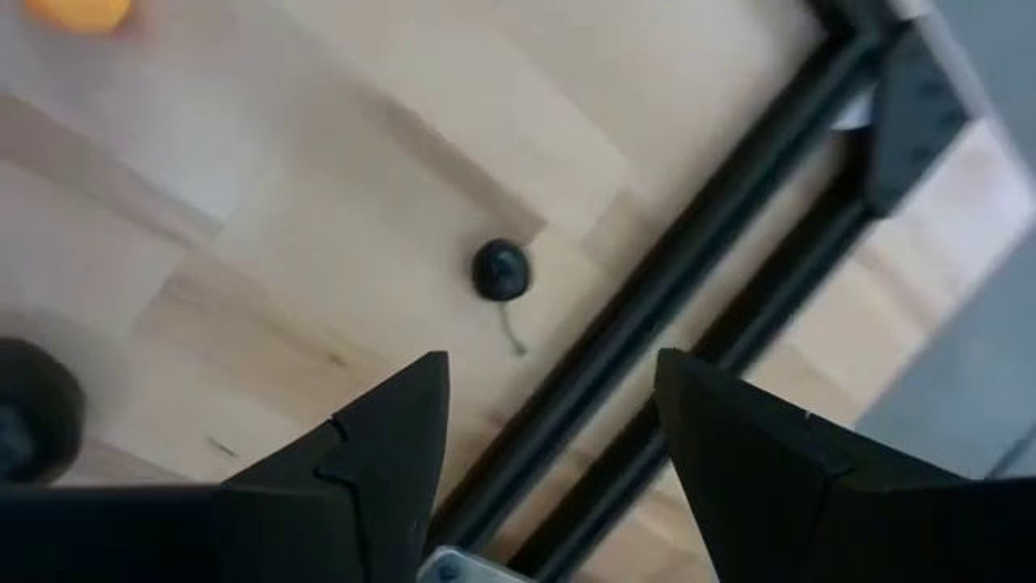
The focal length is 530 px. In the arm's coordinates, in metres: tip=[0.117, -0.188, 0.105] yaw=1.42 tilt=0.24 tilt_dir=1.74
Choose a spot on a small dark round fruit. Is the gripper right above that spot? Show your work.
Small dark round fruit: at (502, 269)
Going straight down, the gripper lands at: (481, 262)
Error right in the image ≈ 0.007 m
Error up in the image ≈ -0.002 m
Image right, in the arm's axes = (cos(yaw), sin(yaw)) = (cos(1.42), sin(1.42)) = (0.150, 0.989)
Image up, in the arm's axes = (-sin(yaw), cos(yaw)) = (-0.989, 0.150)
Move = error right × image right + error up × image up = 0.007 × (0.150, 0.989) + (-0.002) × (-0.989, 0.150) = (0.003, 0.007) m
New position = tip + move = (0.117, -0.188) + (0.003, 0.007) = (0.120, -0.181) m
Distance to move = √(0.003² + 0.007²) = 0.008 m
Lined up (within 0.02 m)? 0.008 < 0.02, so yes
